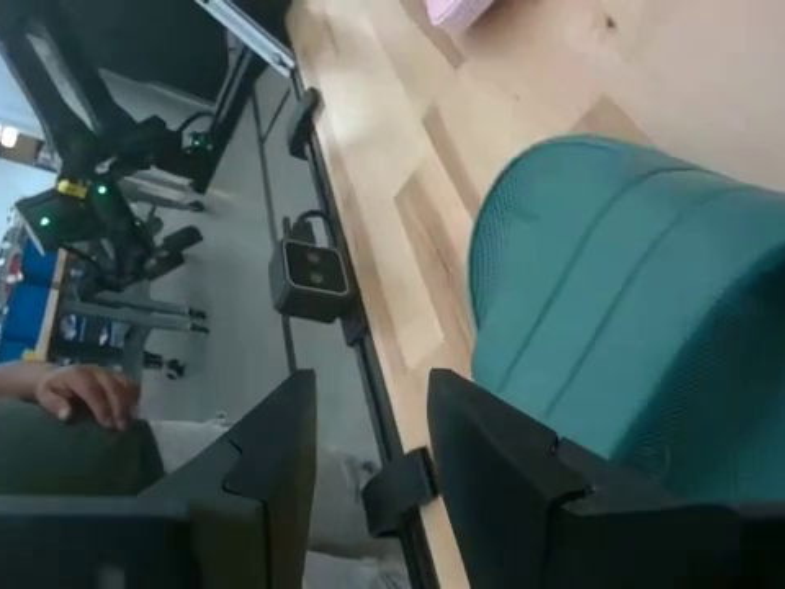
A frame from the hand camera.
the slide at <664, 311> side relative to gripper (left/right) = Right
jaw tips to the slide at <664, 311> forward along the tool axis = 0.5 in
